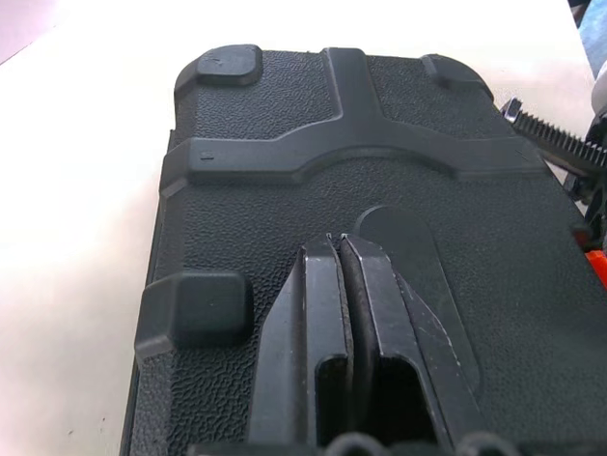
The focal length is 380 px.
Question: Between point x=530, y=343 and point x=429, y=144, which is nearer the lens?
Answer: point x=530, y=343

Question: Determine the distance from point x=530, y=343 to point x=349, y=94. Report lengths in centimetres.
Answer: 9.7

Question: Checking: how far is point x=601, y=251 from point x=400, y=71? Report lengths in centimetres.
Answer: 9.5

Question: Distance of point x=365, y=254 from the lens? Report lengths in centimetres.
Answer: 7.6

Question: Where along the depth axis is point x=349, y=94, counting from the camera? Report lengths in centimetres.
Answer: 13.7

